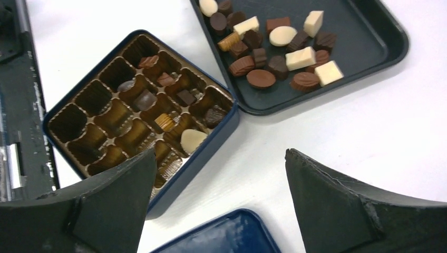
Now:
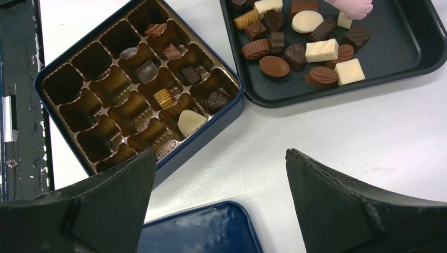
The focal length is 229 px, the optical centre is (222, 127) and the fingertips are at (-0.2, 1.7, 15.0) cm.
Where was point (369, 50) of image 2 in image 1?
[341, 52]
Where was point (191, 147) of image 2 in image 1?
[196, 163]
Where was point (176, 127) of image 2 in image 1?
[180, 147]
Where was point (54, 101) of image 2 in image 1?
[61, 140]
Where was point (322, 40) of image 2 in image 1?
[299, 49]
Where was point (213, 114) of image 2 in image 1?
[213, 128]
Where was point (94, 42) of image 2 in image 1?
[94, 80]
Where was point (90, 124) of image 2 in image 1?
[96, 157]
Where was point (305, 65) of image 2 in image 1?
[288, 73]
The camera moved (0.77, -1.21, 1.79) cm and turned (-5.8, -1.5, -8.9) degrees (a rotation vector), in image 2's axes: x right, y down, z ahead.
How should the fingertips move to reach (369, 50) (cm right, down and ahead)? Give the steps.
In image 1: (341, 52)
Lens distortion: small
Without the rotation = (341, 52) rotated by (5.8, 1.5, 8.9) degrees = (366, 45)
Shift in y = 45 - 50 = -5 px, too small to triangulate
Depth by eye: about 28.7 cm
Right of the camera: about 18.7 cm
Down from the camera: about -9.7 cm
From the fingertips = (right, down, depth) - fingertips = (18.7, -9.7, 28.7) - (-0.2, 1.7, 15.0) = (18.9, -11.4, 13.7) cm
Would the fingertips close on that exact spot? no
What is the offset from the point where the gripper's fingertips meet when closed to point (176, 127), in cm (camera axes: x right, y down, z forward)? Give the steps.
In image 1: (180, 147)
Lens distortion: small
Without the rotation = (180, 147) rotated by (5.8, 1.5, 8.9) degrees = (185, 118)
Shift in x = 185 - 176 = 9 px, too small to triangulate
Depth by eye: about 26.5 cm
Right of the camera = (x - centre x) * depth / focal length = (176 - 222) * 26.5 / 229 = -5.3 cm
Down from the camera = (y - centre y) * depth / focal length = (127 - 127) * 26.5 / 229 = 0.0 cm
From the fingertips = (right, down, depth) - fingertips = (-5.3, 0.0, 26.5) - (-0.2, 1.7, 15.0) = (-5.1, -1.7, 11.5) cm
Would the fingertips close on that exact spot? no
